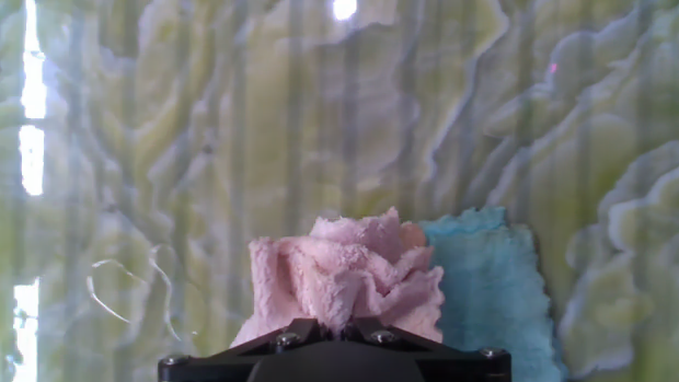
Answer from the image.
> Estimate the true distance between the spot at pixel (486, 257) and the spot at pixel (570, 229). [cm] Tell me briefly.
Just about 6.4 cm.
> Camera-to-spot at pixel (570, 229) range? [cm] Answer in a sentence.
The camera is 33.6 cm from the spot at pixel (570, 229).
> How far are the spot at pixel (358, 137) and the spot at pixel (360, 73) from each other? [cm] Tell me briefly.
Around 4.4 cm, point to point.
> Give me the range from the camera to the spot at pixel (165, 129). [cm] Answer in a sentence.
Its depth is about 35.3 cm.
